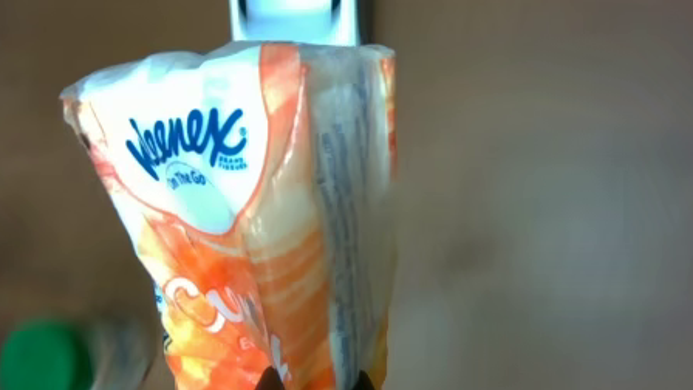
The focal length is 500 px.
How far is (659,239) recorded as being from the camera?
0.306 m

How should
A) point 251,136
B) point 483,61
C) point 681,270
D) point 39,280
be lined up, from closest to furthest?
point 251,136, point 681,270, point 483,61, point 39,280

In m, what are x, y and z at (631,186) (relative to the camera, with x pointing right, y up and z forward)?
(0.177, 0.005, 0.315)

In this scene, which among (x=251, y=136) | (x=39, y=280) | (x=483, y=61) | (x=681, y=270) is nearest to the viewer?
(x=251, y=136)

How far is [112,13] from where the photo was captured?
46.3 centimetres

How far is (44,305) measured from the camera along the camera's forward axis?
0.440 meters

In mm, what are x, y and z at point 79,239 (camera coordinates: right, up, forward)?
(-238, -39, 437)

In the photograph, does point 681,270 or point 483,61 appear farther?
point 483,61

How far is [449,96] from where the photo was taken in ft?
1.173

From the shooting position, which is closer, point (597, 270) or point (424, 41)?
point (597, 270)

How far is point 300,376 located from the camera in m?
0.071

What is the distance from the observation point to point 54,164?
458 millimetres

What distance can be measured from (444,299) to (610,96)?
168 mm

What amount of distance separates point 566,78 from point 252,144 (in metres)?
0.323

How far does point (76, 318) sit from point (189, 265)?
41.5 centimetres

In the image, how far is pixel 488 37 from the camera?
0.355 meters

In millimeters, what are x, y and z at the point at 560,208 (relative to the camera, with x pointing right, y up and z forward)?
(137, -9, 325)

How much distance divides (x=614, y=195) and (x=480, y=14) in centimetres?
15.3

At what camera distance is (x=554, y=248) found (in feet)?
1.059

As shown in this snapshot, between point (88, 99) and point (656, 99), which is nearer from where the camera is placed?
point (88, 99)

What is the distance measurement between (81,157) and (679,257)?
1.542 feet

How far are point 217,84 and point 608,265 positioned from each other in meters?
0.312

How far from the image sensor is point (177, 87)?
0.066 metres
